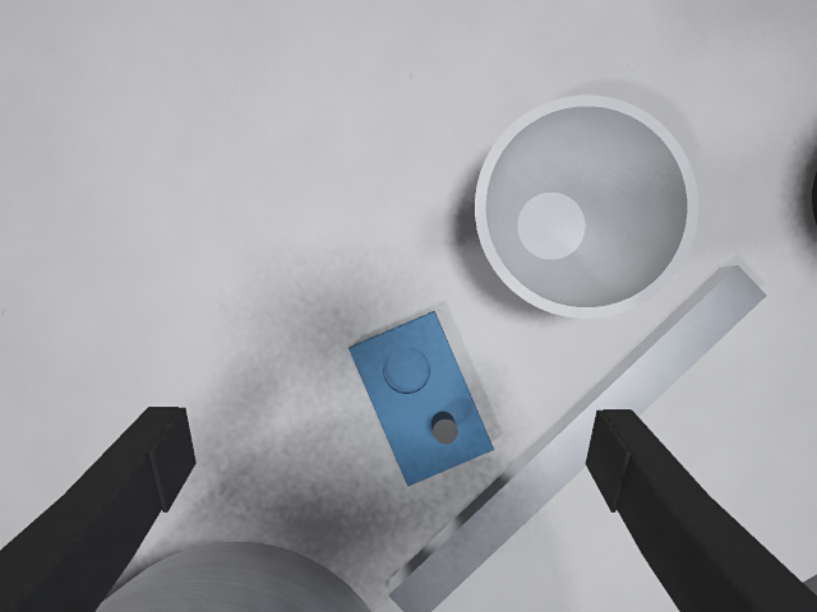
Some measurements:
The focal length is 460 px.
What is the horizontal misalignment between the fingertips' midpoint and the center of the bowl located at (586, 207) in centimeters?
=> 11.0 centimeters.
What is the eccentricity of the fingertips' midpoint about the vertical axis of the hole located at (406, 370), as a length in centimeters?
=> 0.3 centimeters.
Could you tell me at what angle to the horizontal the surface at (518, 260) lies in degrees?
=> 58 degrees.
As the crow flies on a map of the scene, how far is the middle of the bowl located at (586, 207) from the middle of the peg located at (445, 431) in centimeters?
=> 11.8 centimeters.
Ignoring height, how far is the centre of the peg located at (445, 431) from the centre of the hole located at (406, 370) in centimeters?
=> 3.3 centimeters.
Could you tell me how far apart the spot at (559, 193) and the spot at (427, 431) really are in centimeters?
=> 14.4 centimeters.
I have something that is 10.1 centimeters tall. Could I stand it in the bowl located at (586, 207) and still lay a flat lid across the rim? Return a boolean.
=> False
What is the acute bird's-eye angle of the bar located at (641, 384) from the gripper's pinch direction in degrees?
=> 44 degrees.
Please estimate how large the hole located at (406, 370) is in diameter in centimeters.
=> 2.4 centimeters.
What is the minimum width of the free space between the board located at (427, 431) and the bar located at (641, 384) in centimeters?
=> 1.6 centimeters.
